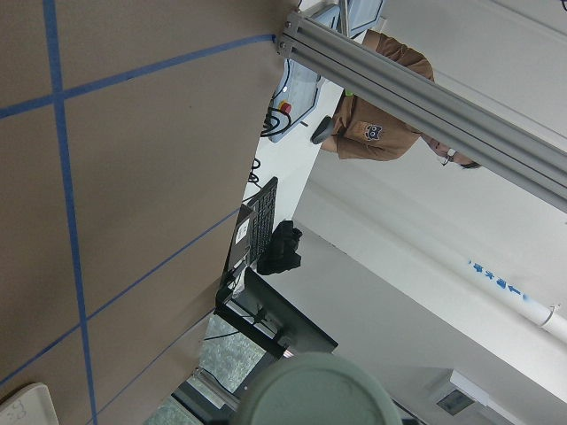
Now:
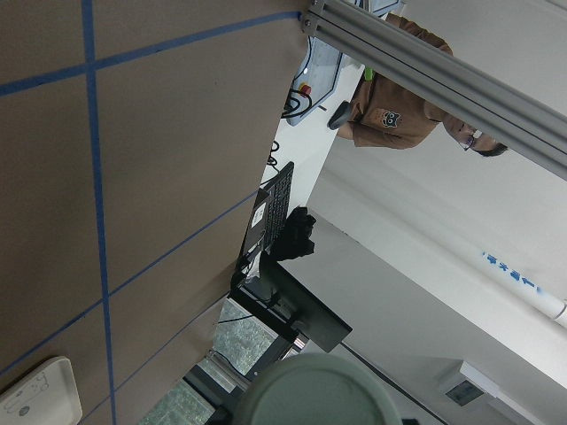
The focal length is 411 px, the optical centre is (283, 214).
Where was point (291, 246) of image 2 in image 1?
[277, 260]
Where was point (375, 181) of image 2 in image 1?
[361, 192]
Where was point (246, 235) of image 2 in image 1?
[230, 251]
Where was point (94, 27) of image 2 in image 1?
[61, 58]
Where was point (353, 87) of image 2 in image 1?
[334, 101]
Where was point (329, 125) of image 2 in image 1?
[312, 140]
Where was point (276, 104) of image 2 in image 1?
[254, 126]
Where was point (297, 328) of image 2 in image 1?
[284, 343]
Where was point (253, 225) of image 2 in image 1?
[238, 241]
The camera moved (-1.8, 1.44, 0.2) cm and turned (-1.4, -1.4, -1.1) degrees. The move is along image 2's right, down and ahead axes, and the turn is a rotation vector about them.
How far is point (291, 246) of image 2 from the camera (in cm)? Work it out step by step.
In image 1: (277, 260)
Lens distortion: small
Corrected for the turn = (277, 260) rotated by (1.4, 1.4, 1.1) degrees = (286, 250)
Shift in x = 286 − 291 = -5 px, too small to triangulate
Estimated depth ≈ 165.0 cm
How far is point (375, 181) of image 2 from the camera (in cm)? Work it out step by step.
In image 1: (361, 192)
Lens distortion: small
Corrected for the turn = (361, 192) rotated by (1.4, 1.4, 1.1) degrees = (372, 183)
Shift in x = 372 − 375 = -3 px, too small to triangulate
Estimated depth ≈ 273.9 cm
